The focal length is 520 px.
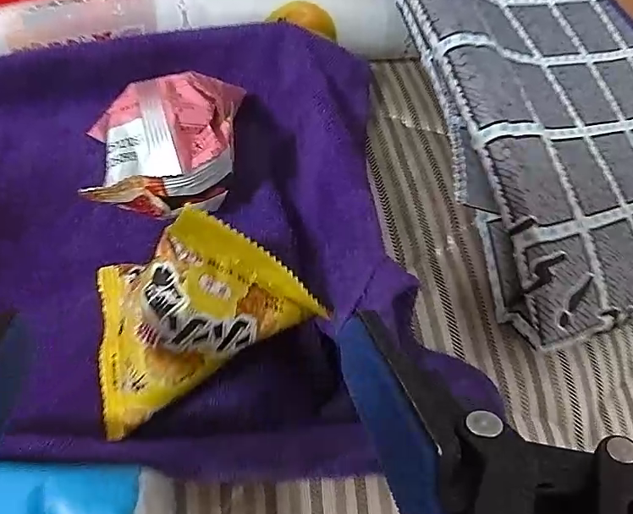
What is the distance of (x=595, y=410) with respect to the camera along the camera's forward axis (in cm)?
19.5

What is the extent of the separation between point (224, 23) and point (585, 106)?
19.1cm

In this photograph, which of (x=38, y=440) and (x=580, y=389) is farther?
(x=580, y=389)

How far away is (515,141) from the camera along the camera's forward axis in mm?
193

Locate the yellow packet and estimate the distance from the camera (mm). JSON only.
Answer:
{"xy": [185, 326], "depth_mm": 149}

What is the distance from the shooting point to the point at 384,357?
99 millimetres

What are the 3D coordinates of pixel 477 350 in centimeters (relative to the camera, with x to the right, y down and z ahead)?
(6.8, 3.9, 20.7)

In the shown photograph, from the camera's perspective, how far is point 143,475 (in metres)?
0.124

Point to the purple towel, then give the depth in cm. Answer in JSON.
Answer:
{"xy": [24, 115], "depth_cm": 24.1}

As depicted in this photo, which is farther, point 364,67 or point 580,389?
point 364,67

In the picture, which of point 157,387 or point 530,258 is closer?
point 157,387

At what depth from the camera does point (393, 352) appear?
100 mm

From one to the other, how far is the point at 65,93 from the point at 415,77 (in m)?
0.198

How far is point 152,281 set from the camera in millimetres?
152

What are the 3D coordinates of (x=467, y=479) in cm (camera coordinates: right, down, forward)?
(2.5, 3.5, 7.5)

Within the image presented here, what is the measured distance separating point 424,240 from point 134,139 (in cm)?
13.2

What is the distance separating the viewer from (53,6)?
226 millimetres

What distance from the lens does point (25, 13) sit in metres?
0.223

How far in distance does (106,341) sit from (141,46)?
151 millimetres
